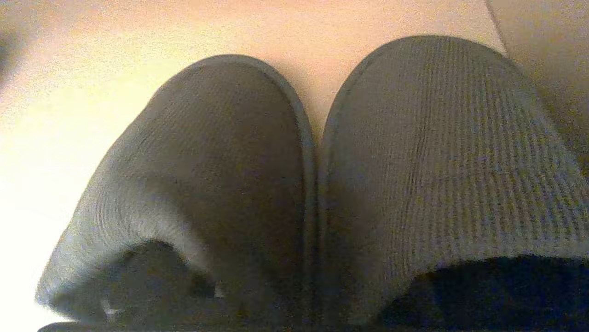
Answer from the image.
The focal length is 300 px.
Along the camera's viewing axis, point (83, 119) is 0.19m out.
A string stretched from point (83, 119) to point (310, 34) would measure 0.16m.
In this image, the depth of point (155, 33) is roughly 0.21m.
